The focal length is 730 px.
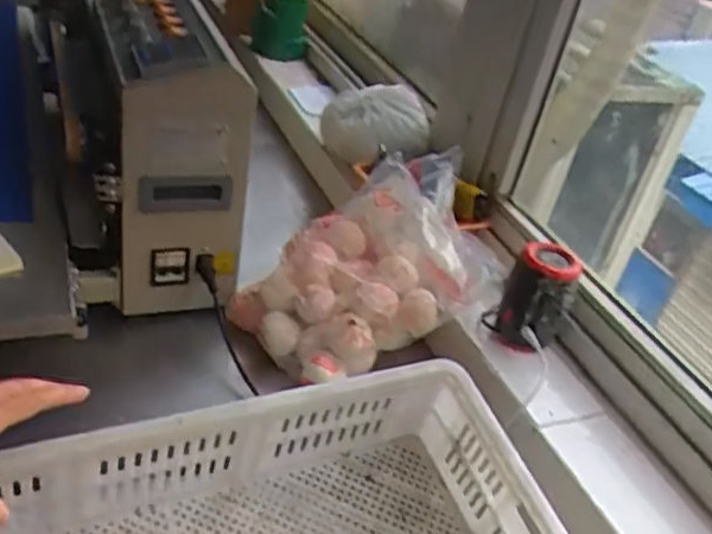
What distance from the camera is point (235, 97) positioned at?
0.540 meters

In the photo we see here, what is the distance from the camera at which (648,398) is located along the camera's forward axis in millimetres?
767

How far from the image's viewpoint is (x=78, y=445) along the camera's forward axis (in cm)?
56.1

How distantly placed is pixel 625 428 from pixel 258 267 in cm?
50.9

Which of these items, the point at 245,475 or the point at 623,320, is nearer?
the point at 245,475

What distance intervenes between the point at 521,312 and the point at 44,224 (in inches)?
20.37

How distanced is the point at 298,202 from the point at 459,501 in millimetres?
373

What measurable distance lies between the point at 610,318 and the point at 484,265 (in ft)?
0.493

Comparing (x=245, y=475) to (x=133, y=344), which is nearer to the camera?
(x=245, y=475)

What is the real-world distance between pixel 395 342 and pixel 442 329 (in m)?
0.056

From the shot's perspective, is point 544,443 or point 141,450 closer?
point 141,450

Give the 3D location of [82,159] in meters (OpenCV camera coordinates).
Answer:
(-0.249, -0.098, 0.677)

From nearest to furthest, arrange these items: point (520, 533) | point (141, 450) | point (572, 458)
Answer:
point (141, 450)
point (520, 533)
point (572, 458)

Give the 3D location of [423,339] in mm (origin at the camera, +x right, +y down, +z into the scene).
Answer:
(79, 85, 858)

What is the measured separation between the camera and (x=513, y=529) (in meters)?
0.670

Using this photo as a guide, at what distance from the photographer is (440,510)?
2.400ft

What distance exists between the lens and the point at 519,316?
831 mm

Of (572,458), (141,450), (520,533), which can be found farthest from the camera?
(572,458)

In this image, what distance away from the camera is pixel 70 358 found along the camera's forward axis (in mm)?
692

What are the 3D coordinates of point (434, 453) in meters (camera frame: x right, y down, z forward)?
(0.082, 0.193, 0.755)

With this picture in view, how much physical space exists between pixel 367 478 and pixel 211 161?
347 millimetres

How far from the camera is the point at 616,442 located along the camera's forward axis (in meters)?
0.780

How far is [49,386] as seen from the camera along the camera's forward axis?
54.5 centimetres
